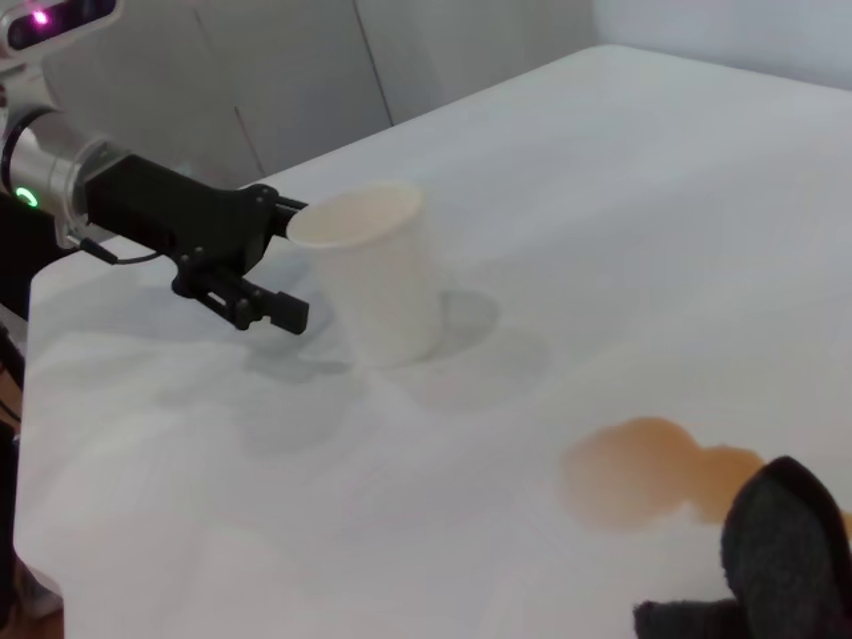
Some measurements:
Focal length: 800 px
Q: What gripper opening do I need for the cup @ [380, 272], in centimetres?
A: 6.2 centimetres.
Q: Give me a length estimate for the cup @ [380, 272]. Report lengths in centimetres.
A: 10.1 centimetres.
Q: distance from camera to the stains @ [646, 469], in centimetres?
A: 33.0 centimetres.
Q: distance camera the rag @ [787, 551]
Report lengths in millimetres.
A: 233 millimetres.
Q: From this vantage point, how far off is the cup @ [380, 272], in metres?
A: 0.402 metres.
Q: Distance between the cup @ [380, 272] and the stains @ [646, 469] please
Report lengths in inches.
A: 6.3 inches.
